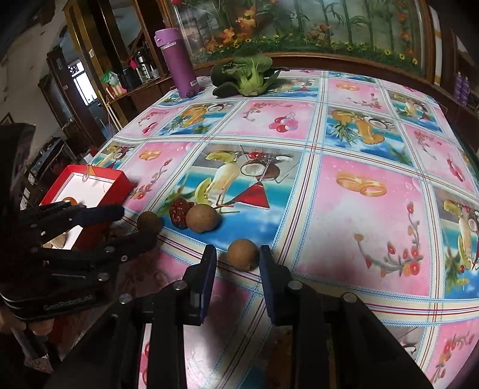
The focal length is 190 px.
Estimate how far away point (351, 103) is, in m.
0.245
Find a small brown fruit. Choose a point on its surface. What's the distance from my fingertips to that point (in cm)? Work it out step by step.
Where the fingertips would meet: pixel (238, 253), depth ≈ 12.9 cm
Small brown fruit: pixel (242, 255), depth ≈ 11.1 cm
Forward = object depth - fingertip depth = 11.1 - 12.9 = -1.8 cm
Right of the fingertips ≈ 0.2 cm
Down from the fingertips ≈ -0.4 cm
Straight-line distance = √(forward² + right² + down²) = √((-1.8)² + 0.2² + (-0.4)²) = 1.9 cm
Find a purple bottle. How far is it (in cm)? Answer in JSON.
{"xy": [178, 63], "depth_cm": 35.1}
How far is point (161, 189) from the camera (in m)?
0.198
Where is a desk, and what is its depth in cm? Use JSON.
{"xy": [359, 209], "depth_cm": 12.8}
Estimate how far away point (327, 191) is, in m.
0.147
